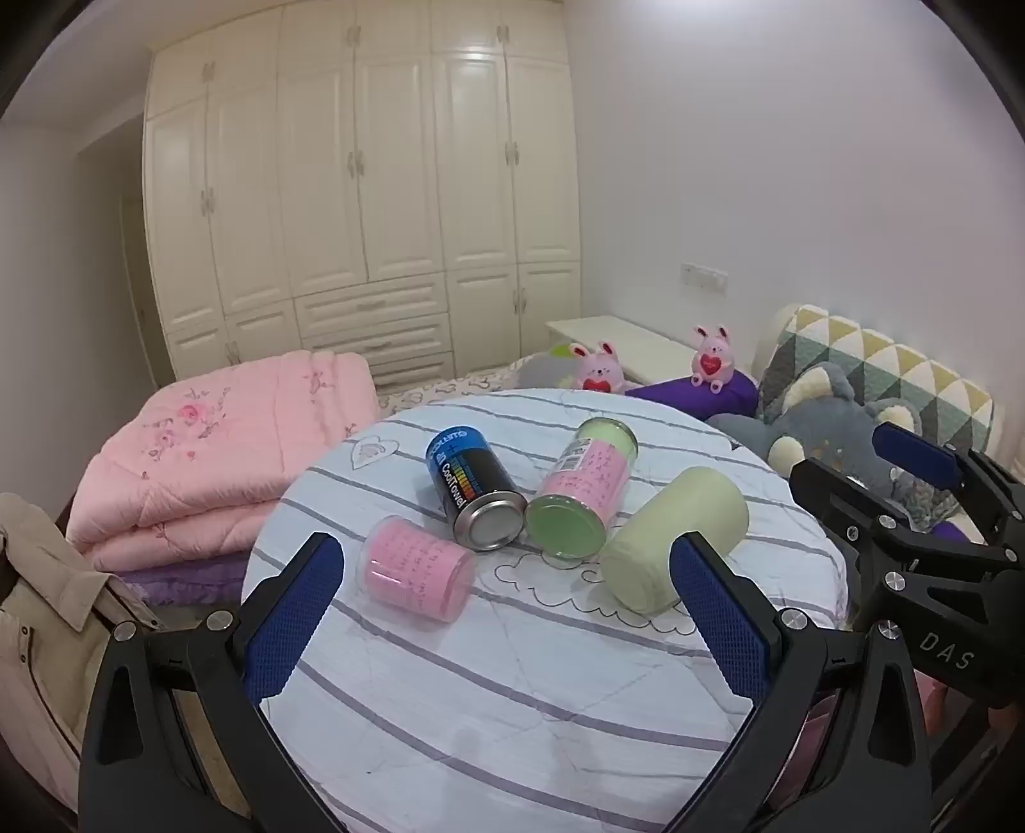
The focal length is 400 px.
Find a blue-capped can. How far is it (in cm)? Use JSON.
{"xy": [482, 502], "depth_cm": 29.8}
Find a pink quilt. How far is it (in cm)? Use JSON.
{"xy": [186, 484], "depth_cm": 64.7}
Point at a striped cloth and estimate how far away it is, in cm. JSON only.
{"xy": [557, 710], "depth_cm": 19.0}
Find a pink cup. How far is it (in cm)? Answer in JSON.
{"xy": [414, 571], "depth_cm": 24.4}
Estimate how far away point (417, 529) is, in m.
0.274
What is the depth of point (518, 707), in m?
0.194
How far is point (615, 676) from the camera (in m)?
0.208
